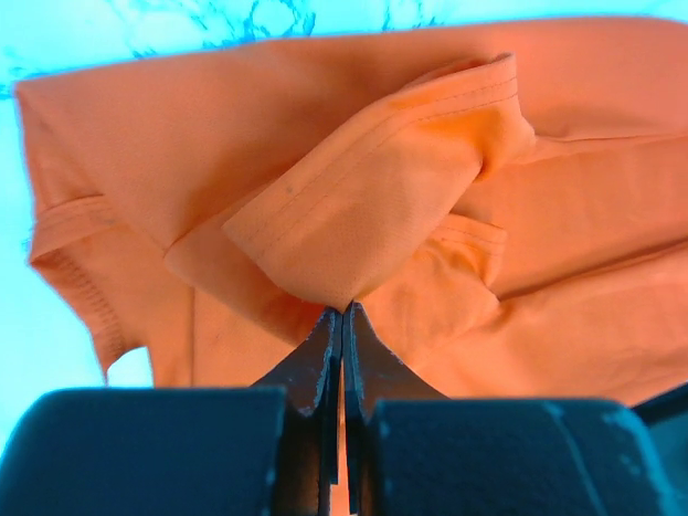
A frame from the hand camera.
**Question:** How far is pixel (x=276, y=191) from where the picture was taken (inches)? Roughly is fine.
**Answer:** approximately 6 in

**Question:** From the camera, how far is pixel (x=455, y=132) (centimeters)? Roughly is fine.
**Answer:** approximately 18 cm

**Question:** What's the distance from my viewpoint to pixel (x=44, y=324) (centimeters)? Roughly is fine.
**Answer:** approximately 18 cm

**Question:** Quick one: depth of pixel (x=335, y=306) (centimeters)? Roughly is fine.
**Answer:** approximately 14 cm

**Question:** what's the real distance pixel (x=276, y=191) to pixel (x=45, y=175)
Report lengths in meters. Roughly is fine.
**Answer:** approximately 0.09 m

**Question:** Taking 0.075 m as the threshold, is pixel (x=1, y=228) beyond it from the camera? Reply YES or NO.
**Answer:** YES

